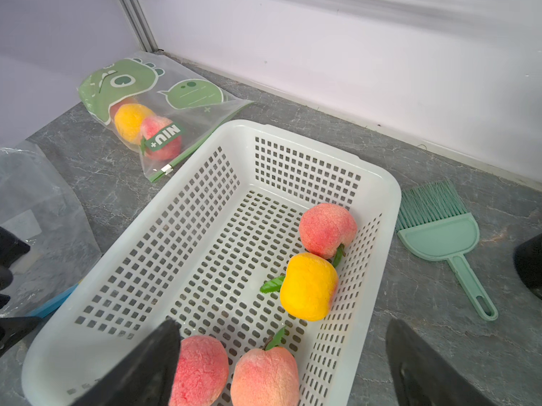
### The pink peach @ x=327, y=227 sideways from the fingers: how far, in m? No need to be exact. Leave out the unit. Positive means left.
-0.06

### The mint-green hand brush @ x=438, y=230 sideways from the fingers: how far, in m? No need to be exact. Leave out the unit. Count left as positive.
-0.24

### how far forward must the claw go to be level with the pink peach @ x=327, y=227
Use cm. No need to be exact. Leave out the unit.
19

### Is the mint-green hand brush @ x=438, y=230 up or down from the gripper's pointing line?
down

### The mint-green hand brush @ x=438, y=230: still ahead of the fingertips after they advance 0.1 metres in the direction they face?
yes

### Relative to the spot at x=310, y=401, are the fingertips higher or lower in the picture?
higher

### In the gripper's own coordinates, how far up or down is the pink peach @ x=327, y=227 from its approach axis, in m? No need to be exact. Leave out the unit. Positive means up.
-0.08

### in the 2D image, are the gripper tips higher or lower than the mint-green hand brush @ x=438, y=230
lower

